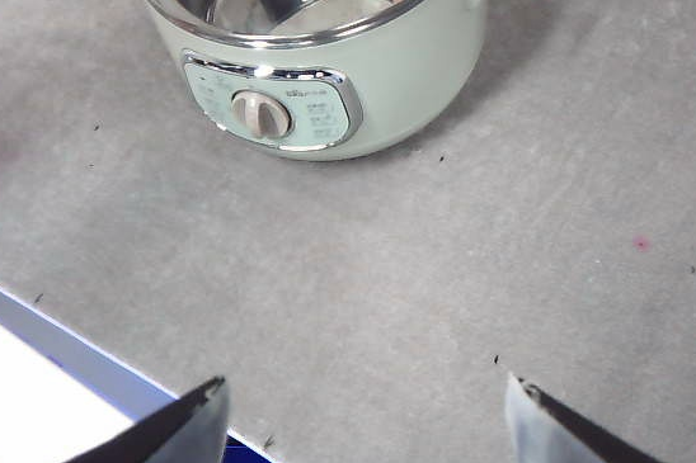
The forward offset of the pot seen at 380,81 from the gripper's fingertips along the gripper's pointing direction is 0.274m.
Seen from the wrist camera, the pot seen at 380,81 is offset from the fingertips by 0.002m to the right.
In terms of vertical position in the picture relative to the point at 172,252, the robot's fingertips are further down.
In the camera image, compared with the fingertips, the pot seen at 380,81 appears higher.
